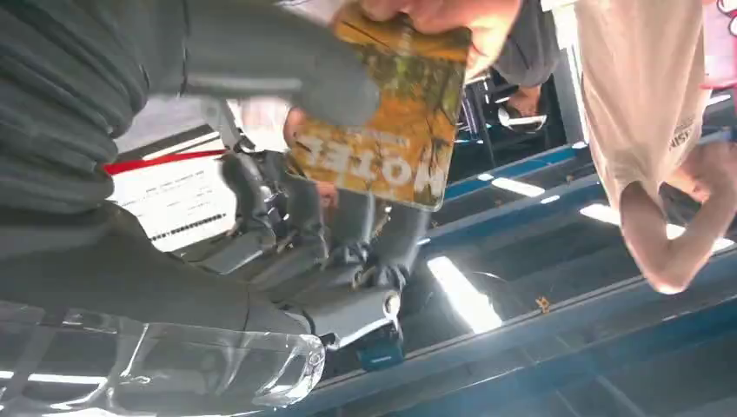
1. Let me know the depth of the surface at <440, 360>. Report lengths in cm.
231.9 centimeters
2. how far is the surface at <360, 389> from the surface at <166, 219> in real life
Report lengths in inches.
214.4 inches
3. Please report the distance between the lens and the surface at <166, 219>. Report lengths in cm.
642.3 centimeters
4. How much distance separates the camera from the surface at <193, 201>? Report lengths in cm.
642.1 centimeters
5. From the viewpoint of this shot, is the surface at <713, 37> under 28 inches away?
yes
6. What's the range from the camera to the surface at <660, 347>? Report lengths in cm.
195.6 centimeters
